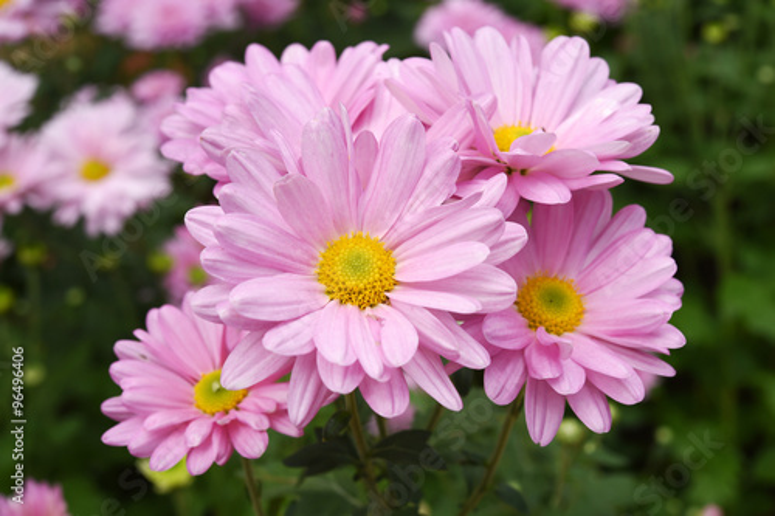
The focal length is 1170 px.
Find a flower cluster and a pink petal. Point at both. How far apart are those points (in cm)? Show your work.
Flower cluster: pixel (402, 245), depth ≈ 22.6 cm
Pink petal: pixel (394, 174), depth ≈ 21.9 cm
Difference across the image ≈ 1.3 cm
Depth difference = 22.6 − 21.9 = 0.7 cm
Total distance = √(difference across the image² + depth difference²) = √(1.3² + 0.7²) = 1.5 cm
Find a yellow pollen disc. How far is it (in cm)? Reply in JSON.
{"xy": [357, 270], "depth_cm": 22.5}
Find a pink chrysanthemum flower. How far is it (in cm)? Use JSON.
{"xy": [351, 267], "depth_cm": 22.4}
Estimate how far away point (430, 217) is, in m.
0.219
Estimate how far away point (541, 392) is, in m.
0.226
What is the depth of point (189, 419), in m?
0.239
